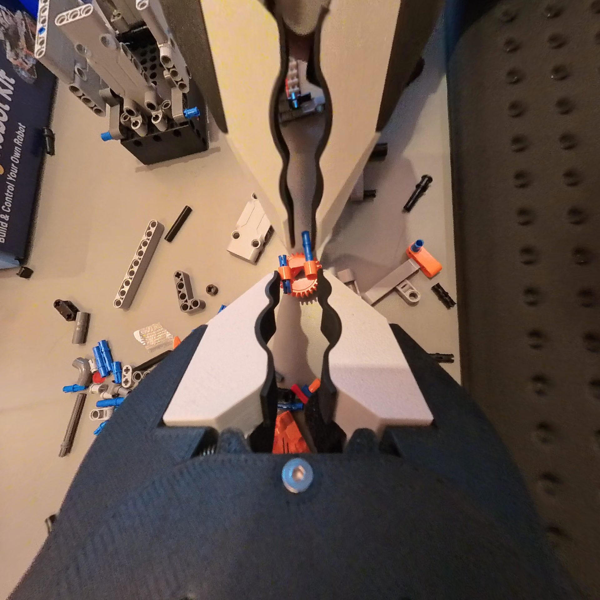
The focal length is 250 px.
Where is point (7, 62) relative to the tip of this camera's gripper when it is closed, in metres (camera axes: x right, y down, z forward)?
(-0.240, -0.180, 0.055)

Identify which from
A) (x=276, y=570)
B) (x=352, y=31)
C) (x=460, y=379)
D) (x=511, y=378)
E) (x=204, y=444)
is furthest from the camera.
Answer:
(x=460, y=379)

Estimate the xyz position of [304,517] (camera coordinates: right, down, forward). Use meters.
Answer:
(0.001, 0.038, 0.044)

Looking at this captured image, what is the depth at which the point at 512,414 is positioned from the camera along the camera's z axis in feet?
0.403

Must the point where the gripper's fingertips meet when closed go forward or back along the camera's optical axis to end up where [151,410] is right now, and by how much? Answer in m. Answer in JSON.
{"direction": "back", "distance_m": 0.087}

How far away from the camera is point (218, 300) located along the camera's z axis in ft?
0.592

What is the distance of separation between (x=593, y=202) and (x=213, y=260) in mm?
224

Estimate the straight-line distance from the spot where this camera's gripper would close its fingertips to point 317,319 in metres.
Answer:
0.034

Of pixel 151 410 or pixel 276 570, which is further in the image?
pixel 151 410

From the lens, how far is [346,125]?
0.100 metres

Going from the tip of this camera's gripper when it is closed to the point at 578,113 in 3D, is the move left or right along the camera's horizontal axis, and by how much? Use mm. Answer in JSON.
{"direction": "right", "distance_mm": 152}

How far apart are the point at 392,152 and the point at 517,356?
0.480 ft

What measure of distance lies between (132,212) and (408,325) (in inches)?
8.94

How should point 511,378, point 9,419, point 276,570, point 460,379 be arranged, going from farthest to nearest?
1. point 9,419
2. point 460,379
3. point 511,378
4. point 276,570

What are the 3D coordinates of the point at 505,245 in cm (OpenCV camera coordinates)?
(11.0, -2.9, 13.5)

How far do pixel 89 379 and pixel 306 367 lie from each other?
16.1 cm

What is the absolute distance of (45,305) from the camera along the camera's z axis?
20.6 centimetres

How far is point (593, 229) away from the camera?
128 mm

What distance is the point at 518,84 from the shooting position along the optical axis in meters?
0.146

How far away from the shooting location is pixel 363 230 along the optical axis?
170mm

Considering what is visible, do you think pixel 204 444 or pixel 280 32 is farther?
pixel 280 32

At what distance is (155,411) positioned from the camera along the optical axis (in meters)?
0.064

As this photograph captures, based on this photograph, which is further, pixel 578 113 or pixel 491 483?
pixel 578 113

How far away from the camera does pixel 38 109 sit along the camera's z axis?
228 millimetres

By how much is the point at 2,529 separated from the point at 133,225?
239mm

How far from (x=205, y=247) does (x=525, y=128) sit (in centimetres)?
21.1

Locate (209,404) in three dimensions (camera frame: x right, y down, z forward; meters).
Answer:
(-0.024, 0.027, 0.066)
